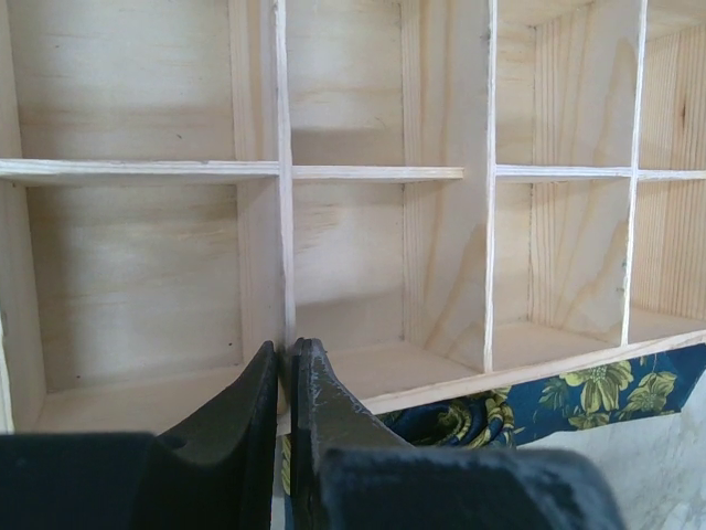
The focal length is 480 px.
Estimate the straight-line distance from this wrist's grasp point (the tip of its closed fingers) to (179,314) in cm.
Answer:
5.6

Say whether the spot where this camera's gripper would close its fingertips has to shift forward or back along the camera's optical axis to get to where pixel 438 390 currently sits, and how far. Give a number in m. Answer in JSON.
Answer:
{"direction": "forward", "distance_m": 0.021}

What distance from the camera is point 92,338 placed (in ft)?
0.532

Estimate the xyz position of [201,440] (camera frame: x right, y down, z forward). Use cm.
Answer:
(-2.5, 2.8, 7.5)

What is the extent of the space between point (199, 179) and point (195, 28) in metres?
0.066

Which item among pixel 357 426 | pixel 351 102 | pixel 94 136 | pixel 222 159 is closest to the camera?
pixel 357 426

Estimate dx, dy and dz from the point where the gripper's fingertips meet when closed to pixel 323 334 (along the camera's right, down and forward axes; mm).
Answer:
(6, 3, 55)

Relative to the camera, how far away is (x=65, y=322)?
15.8 centimetres

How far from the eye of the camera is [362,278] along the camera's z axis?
20.8cm

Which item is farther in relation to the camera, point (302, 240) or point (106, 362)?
point (302, 240)

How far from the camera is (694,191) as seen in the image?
0.231 meters

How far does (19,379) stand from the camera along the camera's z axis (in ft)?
0.404

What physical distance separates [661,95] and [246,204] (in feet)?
0.680

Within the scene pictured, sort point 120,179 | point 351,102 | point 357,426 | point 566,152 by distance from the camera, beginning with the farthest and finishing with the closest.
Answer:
point 566,152, point 351,102, point 120,179, point 357,426

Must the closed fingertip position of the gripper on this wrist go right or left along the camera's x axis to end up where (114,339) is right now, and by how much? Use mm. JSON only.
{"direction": "left", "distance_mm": 68}

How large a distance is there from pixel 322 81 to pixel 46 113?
10.2cm

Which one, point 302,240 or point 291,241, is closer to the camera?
point 291,241

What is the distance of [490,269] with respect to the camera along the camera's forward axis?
6.76 inches

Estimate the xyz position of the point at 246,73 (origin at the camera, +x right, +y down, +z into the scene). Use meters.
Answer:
(-0.036, -0.065, 0.159)

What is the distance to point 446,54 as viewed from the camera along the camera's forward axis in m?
0.181

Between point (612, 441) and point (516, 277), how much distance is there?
14.2cm

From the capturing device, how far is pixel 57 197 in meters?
0.153

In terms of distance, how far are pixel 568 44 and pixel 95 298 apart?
0.222m

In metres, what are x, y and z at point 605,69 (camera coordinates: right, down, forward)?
(0.103, -0.080, 0.201)

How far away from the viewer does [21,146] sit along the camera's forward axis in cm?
14.7

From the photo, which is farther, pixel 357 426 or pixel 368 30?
pixel 368 30

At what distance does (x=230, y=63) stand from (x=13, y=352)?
0.401 feet
